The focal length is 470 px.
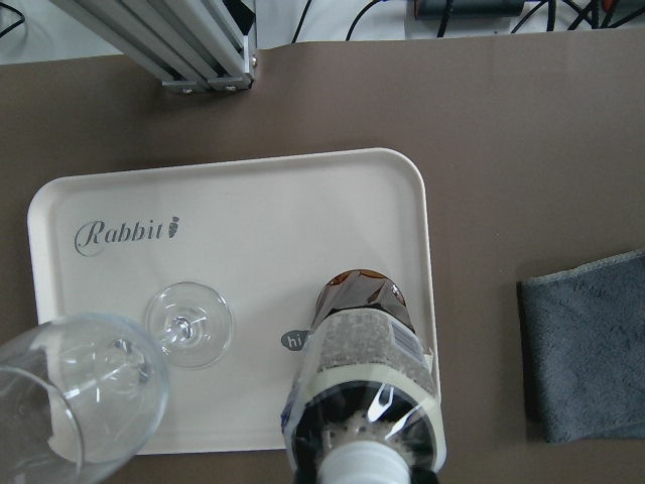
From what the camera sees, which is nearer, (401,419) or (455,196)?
(401,419)

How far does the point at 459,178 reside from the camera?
35.1 cm

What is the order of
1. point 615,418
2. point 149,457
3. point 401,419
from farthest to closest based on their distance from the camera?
1. point 149,457
2. point 615,418
3. point 401,419

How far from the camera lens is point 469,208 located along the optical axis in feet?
1.15

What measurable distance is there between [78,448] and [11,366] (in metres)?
0.04

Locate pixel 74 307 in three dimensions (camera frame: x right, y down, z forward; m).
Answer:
(-0.200, 0.053, 0.374)

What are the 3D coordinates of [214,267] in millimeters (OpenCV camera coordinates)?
(-86, 21, 365)

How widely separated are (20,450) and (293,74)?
28.8cm

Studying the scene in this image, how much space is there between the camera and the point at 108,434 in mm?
190

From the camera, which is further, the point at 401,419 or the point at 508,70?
the point at 508,70

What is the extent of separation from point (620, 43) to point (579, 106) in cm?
5.3

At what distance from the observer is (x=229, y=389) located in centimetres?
36.8

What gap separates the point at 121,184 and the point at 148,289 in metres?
0.09

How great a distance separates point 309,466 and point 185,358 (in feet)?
0.75

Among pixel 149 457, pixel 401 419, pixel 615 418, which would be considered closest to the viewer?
pixel 401 419

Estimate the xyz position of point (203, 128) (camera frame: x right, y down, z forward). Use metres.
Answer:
(-0.094, -0.087, 0.361)

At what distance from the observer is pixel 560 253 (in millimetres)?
349

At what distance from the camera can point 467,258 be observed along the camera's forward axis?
35.3cm

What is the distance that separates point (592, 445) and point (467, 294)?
0.489 ft

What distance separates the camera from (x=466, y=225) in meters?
0.35

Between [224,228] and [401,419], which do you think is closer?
[401,419]

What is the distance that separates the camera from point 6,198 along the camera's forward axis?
14.74 inches

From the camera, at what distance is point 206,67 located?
12.34 inches
